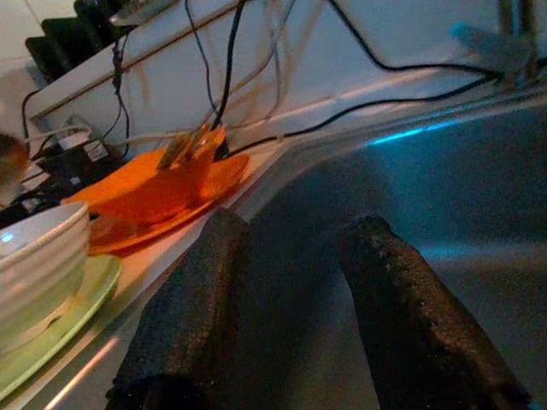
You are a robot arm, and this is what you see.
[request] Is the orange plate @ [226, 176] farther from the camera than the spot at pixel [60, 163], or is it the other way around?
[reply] That would be the spot at pixel [60, 163].
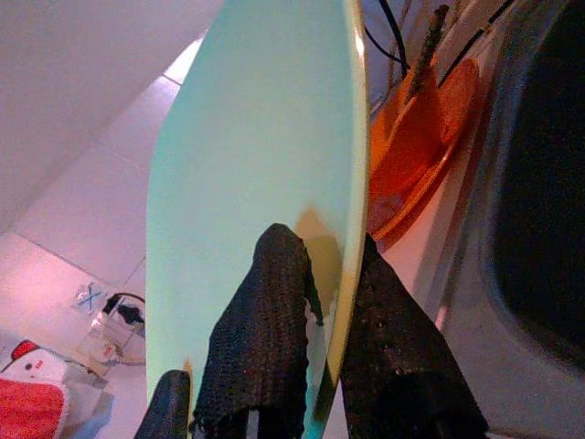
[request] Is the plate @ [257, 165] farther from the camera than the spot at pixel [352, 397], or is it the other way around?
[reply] That would be the plate @ [257, 165].
